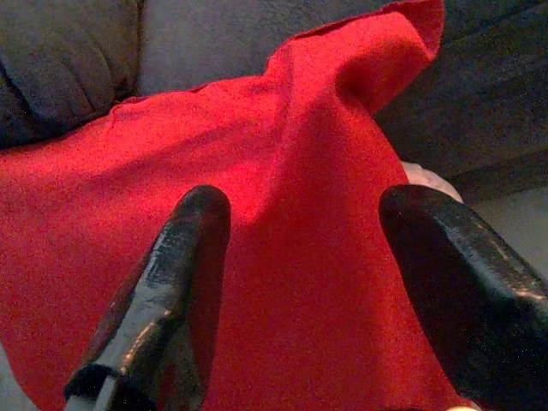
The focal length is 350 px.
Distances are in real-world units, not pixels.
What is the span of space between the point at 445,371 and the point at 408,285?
21mm

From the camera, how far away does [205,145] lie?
0.159 m

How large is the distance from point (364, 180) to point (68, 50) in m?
0.201

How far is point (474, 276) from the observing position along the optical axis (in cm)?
6.2

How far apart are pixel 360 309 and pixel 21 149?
22.1 centimetres

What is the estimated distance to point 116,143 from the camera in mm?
180

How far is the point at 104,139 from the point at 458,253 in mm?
181

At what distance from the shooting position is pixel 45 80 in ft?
0.675

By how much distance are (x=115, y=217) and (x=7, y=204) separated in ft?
0.235

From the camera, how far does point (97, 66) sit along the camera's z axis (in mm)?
228

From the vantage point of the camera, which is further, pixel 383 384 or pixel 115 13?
pixel 115 13

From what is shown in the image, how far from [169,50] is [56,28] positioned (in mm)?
70

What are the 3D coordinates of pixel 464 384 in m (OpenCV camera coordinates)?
(0.037, 0.037, 0.067)

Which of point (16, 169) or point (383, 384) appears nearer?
point (383, 384)

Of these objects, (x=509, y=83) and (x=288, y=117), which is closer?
(x=288, y=117)

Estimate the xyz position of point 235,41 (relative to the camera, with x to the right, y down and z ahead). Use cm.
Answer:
(-2.6, -10.6, 23.0)

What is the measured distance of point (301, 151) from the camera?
0.134m

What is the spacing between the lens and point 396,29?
0.506ft

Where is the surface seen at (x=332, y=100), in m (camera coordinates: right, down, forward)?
(0.023, -0.038, 0.133)

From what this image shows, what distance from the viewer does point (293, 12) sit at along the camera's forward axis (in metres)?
0.217

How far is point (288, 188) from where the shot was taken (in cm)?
13.6

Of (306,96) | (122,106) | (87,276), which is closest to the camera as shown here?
(306,96)

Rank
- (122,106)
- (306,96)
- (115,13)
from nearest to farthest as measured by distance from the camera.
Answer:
(306,96) < (122,106) < (115,13)
